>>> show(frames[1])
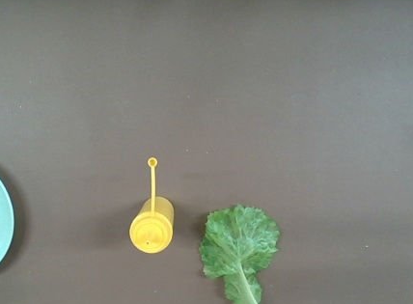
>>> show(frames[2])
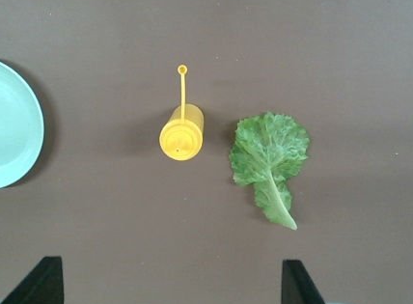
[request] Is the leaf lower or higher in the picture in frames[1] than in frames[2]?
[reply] lower
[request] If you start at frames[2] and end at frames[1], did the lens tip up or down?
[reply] up
